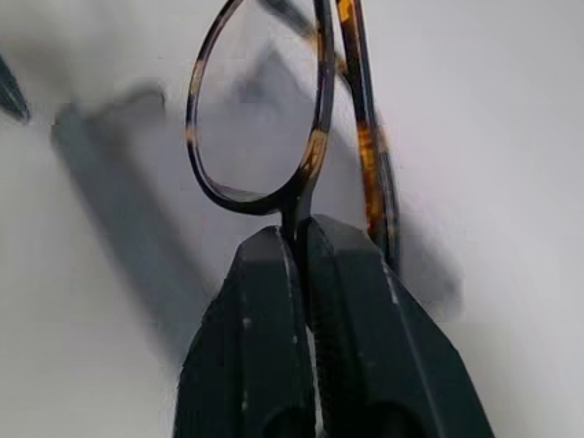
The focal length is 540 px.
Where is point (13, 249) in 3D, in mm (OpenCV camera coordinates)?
(-117, 13, 218)

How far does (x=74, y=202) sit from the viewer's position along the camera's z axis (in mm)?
236

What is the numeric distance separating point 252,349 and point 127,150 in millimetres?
213

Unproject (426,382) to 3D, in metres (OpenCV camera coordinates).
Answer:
(0.015, 0.018, 0.062)

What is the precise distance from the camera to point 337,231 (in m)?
0.087

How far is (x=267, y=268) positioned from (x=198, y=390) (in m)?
0.020

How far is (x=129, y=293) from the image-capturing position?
8.76 inches

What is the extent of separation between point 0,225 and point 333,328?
20.0 centimetres

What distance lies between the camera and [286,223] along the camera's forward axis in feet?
0.328

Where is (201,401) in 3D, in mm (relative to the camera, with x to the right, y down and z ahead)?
(-10, 21, 62)

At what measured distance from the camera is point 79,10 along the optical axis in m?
0.297

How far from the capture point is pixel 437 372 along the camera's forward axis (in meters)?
0.064

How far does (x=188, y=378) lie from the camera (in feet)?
0.216

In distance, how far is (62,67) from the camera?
271mm

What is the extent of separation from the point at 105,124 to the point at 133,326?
105mm

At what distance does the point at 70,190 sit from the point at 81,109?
0.048 meters

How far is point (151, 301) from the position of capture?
22.3 centimetres
